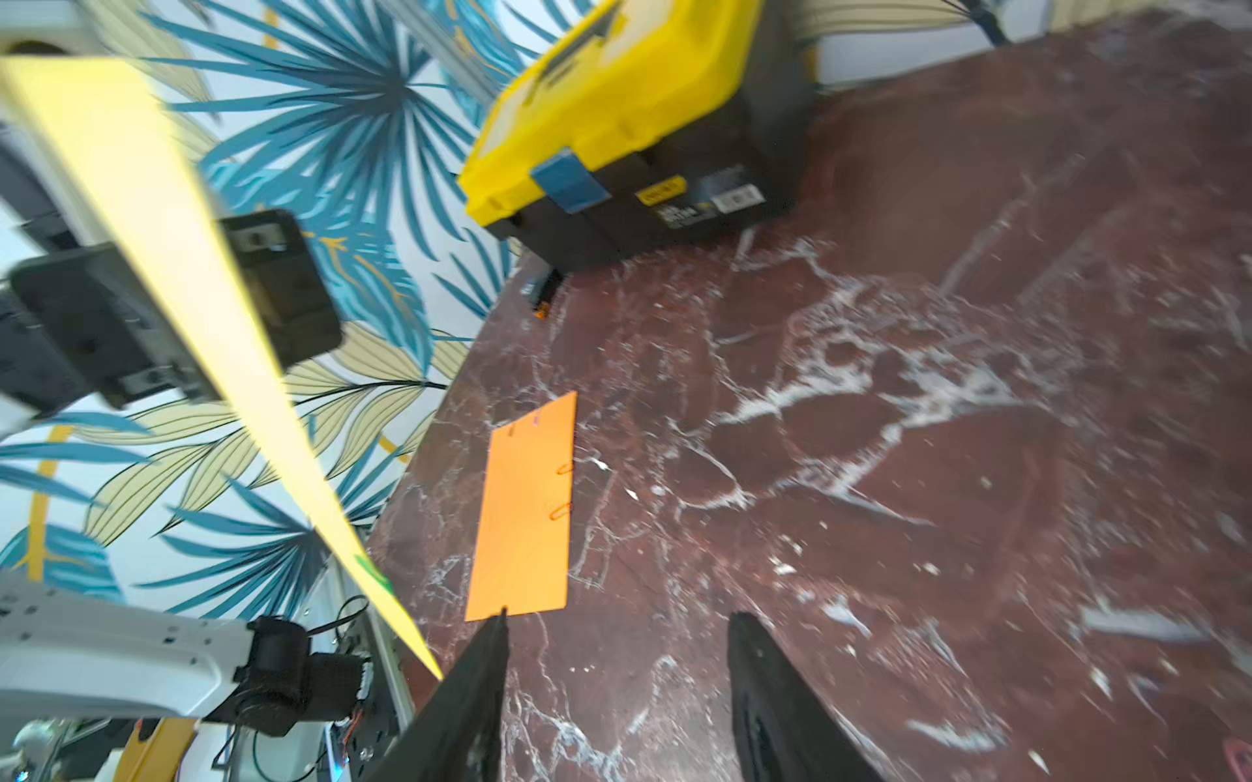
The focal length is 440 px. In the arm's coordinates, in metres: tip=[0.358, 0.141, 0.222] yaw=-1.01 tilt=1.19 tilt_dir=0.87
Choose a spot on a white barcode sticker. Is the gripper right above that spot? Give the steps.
White barcode sticker: pixel (745, 197)
Where the gripper would land: (862, 692)
Offset right in the picture ≈ 0.018 m (as if seen from straight overhead; perspective puts the point's pixel left of the landing spot)
Offset up in the picture ≈ 0.338 m
Picture right, in the arm's axes = (cos(yaw), sin(yaw)) = (cos(-1.01), sin(-1.01)) = (0.532, -0.847)
Picture up, in the arm's axes = (-sin(yaw), cos(yaw)) = (0.847, 0.532)
Move = offset right * picture right + offset up * picture up = 0.018 * (0.532, -0.847) + 0.338 * (0.847, 0.532) = (0.296, 0.165) m
New position = tip + move = (0.358, 0.141) + (0.296, 0.165) = (0.654, 0.306) m
Length of the move = sqrt(0.296^2 + 0.165^2) = 0.339 m
Lined up (within 0.02 m)? 0.339 >= 0.02, so no
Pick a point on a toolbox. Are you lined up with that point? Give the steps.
Toolbox: pixel (641, 144)
Where the gripper would land: (862, 692)
Offset right in the picture ≈ -0.031 m
Offset up in the picture ≈ 0.338 m
Picture right, in the arm's axes = (cos(yaw), sin(yaw)) = (cos(-1.01), sin(-1.01)) = (0.532, -0.847)
Picture up, in the arm's axes = (-sin(yaw), cos(yaw)) = (0.847, 0.532)
Move = offset right * picture right + offset up * picture up = -0.031 * (0.532, -0.847) + 0.338 * (0.847, 0.532) = (0.270, 0.206) m
New position = tip + move = (0.358, 0.141) + (0.270, 0.206) = (0.628, 0.347) m
Length of the move = sqrt(0.270^2 + 0.206^2) = 0.340 m
Lined up (within 0.02 m)? 0.340 >= 0.02, so no
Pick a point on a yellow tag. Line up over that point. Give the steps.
Yellow tag: pixel (662, 191)
Where the gripper would land: (862, 692)
Offset right in the picture ≈ -0.044 m
Offset up in the picture ≈ 0.361 m
Picture right, in the arm's axes = (cos(yaw), sin(yaw)) = (cos(-1.01), sin(-1.01)) = (0.532, -0.847)
Picture up, in the arm's axes = (-sin(yaw), cos(yaw)) = (0.847, 0.532)
Move = offset right * picture right + offset up * picture up = -0.044 * (0.532, -0.847) + 0.361 * (0.847, 0.532) = (0.282, 0.229) m
New position = tip + move = (0.358, 0.141) + (0.282, 0.229) = (0.640, 0.370) m
Length of the move = sqrt(0.282^2 + 0.229^2) = 0.363 m
Lined up before the move (within 0.02 m)? 0.363 >= 0.02, so no
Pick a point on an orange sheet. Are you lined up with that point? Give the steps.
Orange sheet: pixel (519, 579)
Where the gripper would land: (862, 692)
Offset right in the picture ≈ -0.292 m
Offset up in the picture ≈ 0.094 m
Picture right, in the arm's axes = (cos(yaw), sin(yaw)) = (cos(-1.01), sin(-1.01)) = (0.532, -0.847)
Picture up, in the arm's axes = (-sin(yaw), cos(yaw)) = (0.847, 0.532)
Move = offset right * picture right + offset up * picture up = -0.292 * (0.532, -0.847) + 0.094 * (0.847, 0.532) = (-0.076, 0.297) m
New position = tip + move = (0.358, 0.141) + (-0.076, 0.297) = (0.282, 0.438) m
Length of the move = sqrt((-0.076)^2 + 0.297^2) = 0.307 m
Lined up (within 0.02 m)? 0.307 >= 0.02, so no
